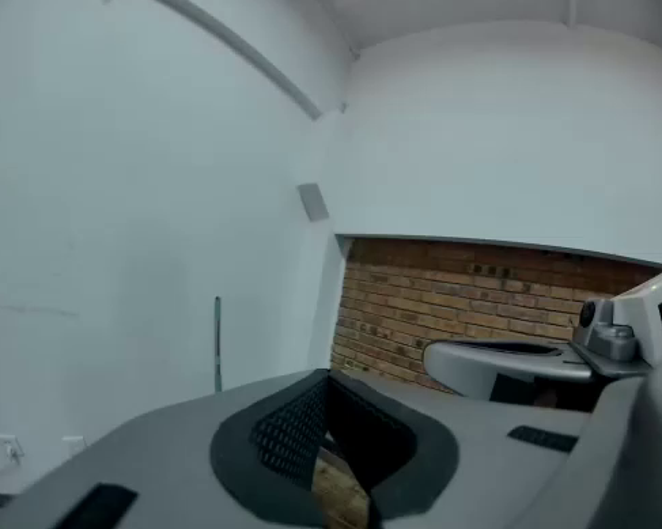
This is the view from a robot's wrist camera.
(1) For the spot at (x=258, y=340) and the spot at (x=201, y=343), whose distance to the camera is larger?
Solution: spot at (x=258, y=340)
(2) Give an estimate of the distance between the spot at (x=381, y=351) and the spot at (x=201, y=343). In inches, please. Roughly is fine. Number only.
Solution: 34
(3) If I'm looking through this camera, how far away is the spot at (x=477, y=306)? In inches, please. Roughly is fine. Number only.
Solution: 32
